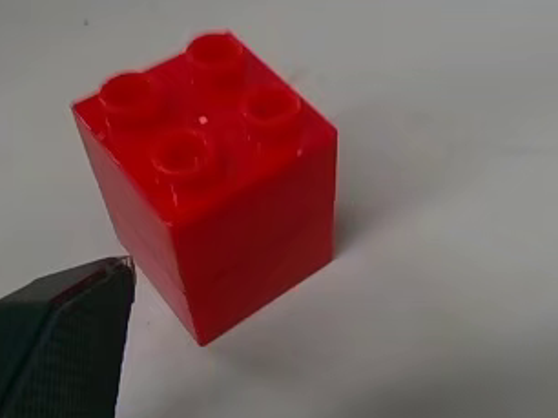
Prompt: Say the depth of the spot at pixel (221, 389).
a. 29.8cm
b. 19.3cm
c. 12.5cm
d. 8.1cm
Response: c.

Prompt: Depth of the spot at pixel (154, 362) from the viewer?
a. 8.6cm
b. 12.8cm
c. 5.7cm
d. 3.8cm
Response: b.

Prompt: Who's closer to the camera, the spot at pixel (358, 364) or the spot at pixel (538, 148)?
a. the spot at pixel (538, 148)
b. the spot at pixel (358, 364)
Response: b.

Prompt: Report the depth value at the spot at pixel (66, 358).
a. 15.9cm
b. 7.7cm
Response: b.

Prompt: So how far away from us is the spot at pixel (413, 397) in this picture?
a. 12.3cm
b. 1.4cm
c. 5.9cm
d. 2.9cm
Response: a.

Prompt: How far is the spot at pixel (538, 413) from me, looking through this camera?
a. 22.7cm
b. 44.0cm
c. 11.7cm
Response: c.

